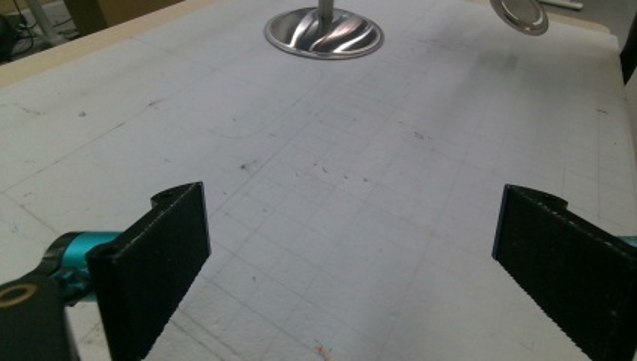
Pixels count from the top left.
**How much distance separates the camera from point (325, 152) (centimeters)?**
Somewhere near 25.9 centimeters.

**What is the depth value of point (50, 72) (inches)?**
Point (50, 72) sits about 12.4 inches away.

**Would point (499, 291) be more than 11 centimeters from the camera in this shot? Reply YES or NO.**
YES.

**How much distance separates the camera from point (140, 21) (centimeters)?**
Close to 43.9 centimeters.

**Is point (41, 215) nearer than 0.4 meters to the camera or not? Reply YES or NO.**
YES.

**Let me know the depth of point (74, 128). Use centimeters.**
About 26.2 centimeters.

